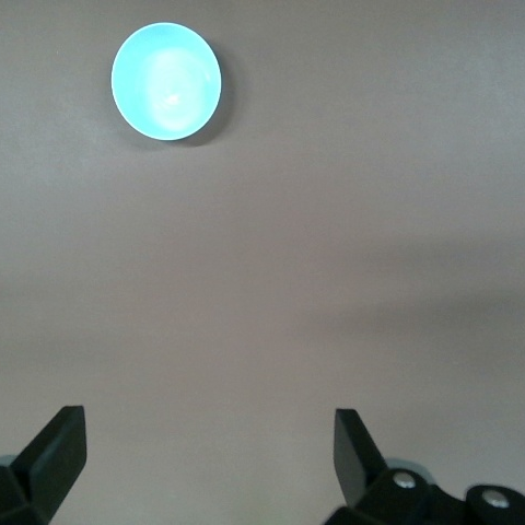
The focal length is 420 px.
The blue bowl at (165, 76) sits 48.5 cm from the camera.
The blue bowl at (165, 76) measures 11.8 cm across.
